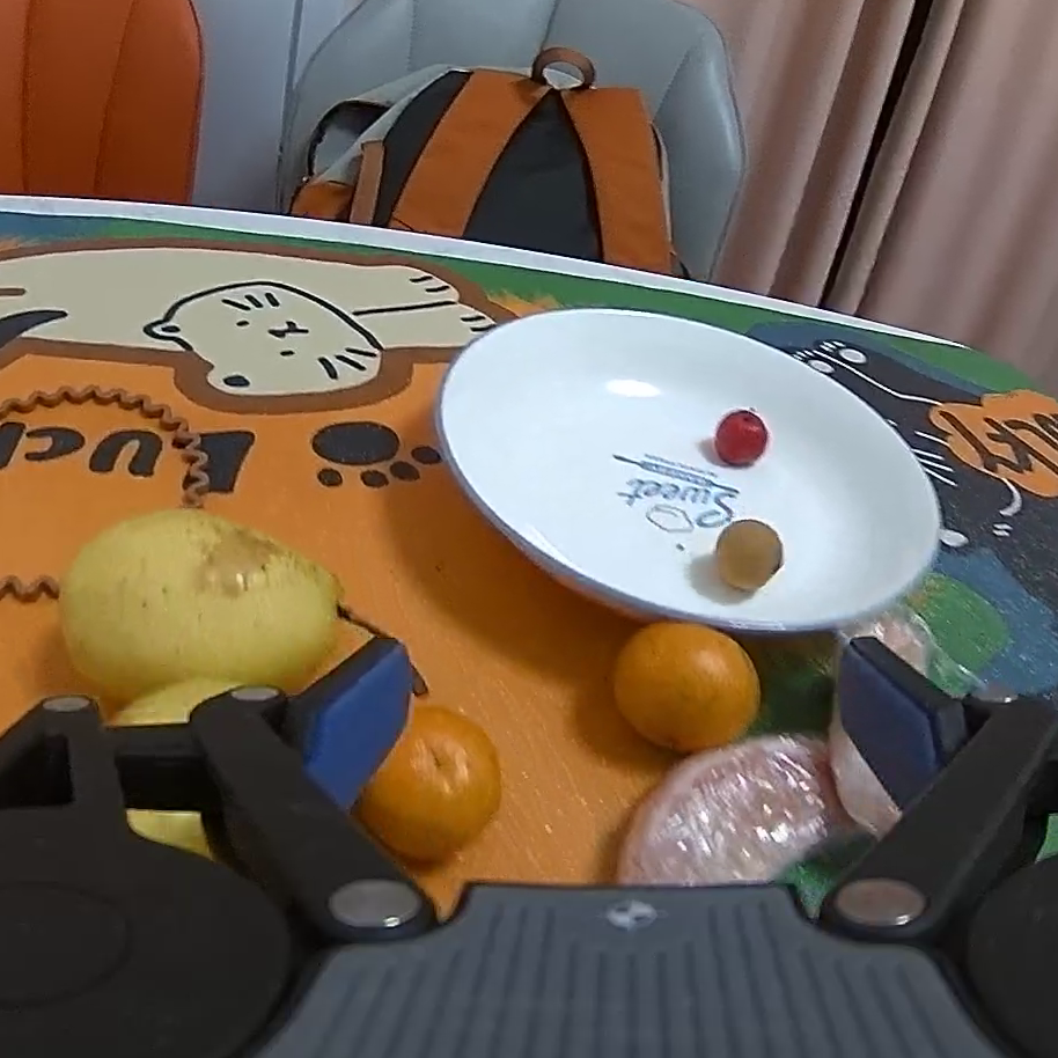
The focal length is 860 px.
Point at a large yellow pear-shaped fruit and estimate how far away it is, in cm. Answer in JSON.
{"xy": [170, 596], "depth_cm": 19.3}
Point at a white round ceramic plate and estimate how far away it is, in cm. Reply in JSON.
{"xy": [575, 424], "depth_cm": 38.1}
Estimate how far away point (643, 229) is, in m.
0.779
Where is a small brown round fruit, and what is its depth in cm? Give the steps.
Pixel: (749, 550)
Opposite edges: (722, 579), (772, 529)
Size in pixels = √((772 - 722)² + (579 - 529)²) = 71 px
Actual size ≈ 2.6 cm
Distance = focal length · actual size / size in pixels = 860 · 2.6 / 71 = 31.5 cm
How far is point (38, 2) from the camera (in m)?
0.764
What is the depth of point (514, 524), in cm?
27.3
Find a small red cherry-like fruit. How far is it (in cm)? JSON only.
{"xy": [742, 434], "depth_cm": 38.7}
